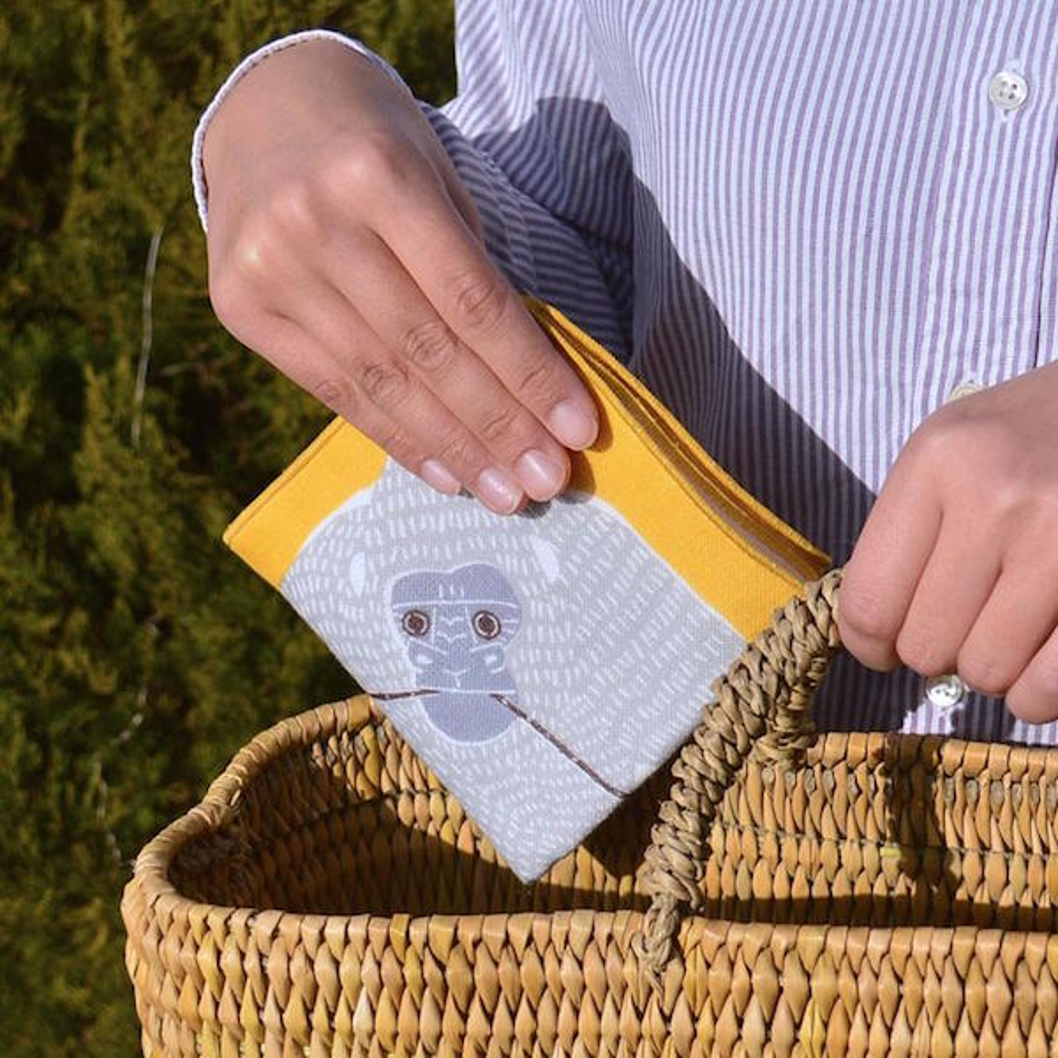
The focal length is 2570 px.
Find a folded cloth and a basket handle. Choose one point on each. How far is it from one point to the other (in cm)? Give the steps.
Folded cloth: at (531, 607), depth ≈ 82.0 cm
Basket handle: at (727, 746), depth ≈ 76.6 cm
Gap across the image ≈ 7.1 cm
Depth gap = 82.0 − 76.6 = 5.4 cm
Total distance = √(gap across the image² + depth gap²) = √(7.1² + 5.4²) = 8.9 cm
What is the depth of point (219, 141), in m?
0.814
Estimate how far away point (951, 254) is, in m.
0.804
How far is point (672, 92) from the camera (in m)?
0.852
